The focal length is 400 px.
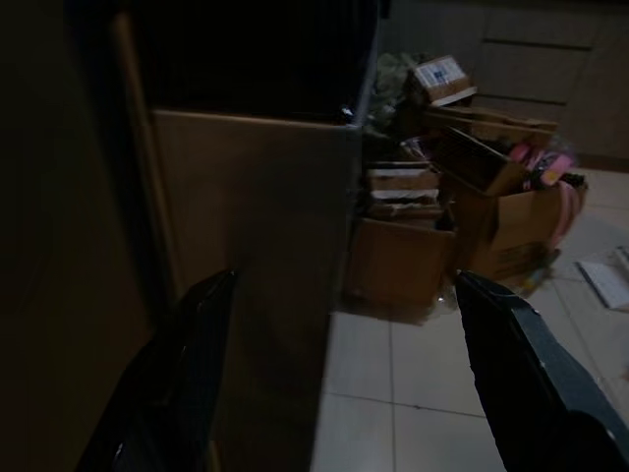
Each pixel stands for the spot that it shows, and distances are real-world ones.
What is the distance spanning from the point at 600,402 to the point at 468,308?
0.121 ft

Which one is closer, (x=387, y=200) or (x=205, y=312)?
(x=205, y=312)

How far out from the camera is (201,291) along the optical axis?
92 millimetres

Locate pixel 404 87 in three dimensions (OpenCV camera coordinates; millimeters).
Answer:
(262, -452, 1222)

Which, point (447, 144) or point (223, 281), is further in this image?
point (447, 144)

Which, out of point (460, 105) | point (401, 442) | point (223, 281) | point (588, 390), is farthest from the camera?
point (460, 105)

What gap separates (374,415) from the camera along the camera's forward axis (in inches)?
35.40

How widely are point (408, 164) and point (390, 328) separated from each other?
17.05 inches

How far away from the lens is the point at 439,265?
39.49 inches

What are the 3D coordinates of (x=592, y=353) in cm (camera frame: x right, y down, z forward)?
(71.2, 30.8, 103.9)

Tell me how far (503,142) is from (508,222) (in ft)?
0.694

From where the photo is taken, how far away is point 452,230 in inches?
37.93

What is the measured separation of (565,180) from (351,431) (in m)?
0.837

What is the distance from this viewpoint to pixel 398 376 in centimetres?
97.1

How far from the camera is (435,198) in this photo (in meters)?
0.969

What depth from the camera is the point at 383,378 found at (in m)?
0.964

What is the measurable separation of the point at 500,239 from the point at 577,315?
1.164 feet

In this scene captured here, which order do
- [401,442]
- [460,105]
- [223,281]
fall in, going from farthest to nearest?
[460,105] → [401,442] → [223,281]

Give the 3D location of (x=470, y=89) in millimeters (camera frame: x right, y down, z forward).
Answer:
(459, -440, 1210)

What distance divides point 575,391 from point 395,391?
0.949 metres

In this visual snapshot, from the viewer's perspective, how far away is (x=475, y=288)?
9.6 cm

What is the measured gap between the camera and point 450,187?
103.4 centimetres

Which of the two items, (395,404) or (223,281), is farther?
(395,404)
